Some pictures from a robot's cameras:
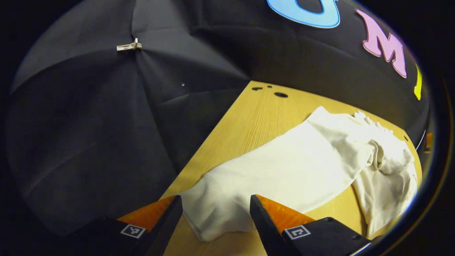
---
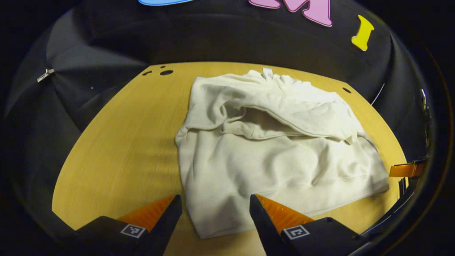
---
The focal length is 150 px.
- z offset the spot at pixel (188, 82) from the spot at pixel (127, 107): 9 centimeters
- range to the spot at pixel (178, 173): 20 centimeters
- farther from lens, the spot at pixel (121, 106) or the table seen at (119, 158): the spot at pixel (121, 106)
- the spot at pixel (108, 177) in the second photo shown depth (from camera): 17 centimeters
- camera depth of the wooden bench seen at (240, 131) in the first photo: 30 centimeters
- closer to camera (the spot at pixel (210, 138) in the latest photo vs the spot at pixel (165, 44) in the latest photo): the spot at pixel (210, 138) in the latest photo
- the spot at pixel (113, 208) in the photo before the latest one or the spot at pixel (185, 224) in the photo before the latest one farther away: the spot at pixel (113, 208) in the photo before the latest one
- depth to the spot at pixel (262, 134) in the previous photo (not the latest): 29 centimeters
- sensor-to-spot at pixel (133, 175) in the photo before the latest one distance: 42 centimeters
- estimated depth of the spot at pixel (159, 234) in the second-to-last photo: 6 centimeters
